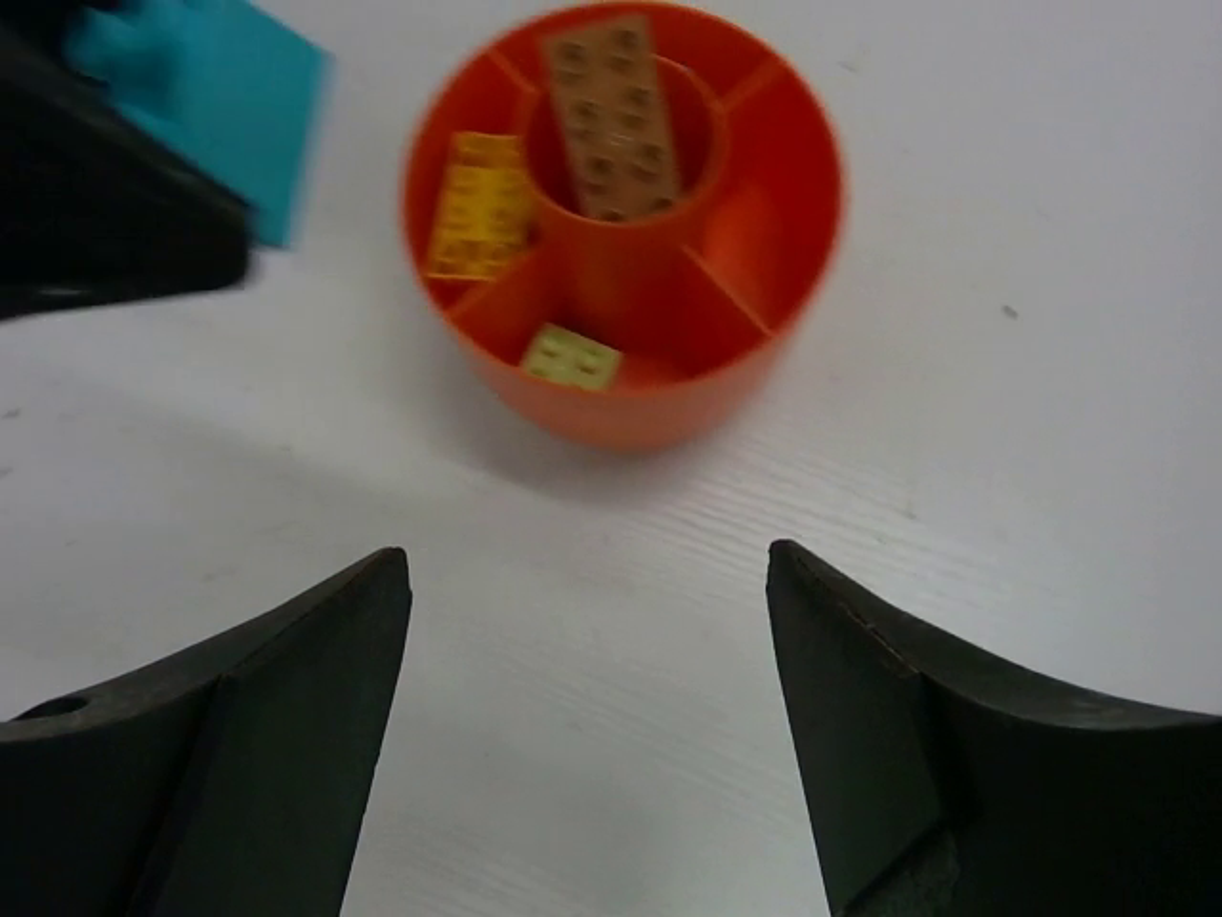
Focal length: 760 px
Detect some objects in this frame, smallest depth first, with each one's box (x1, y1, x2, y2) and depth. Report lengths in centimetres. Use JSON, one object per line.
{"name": "teal plastic block", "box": [65, 0, 328, 246], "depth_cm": 10.6}
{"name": "orange plastic container", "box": [401, 2, 844, 451], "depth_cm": 25.0}
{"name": "yellow toy brick", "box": [426, 132, 531, 281], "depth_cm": 26.5}
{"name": "yellow toy brick", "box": [521, 325, 622, 390], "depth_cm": 28.2}

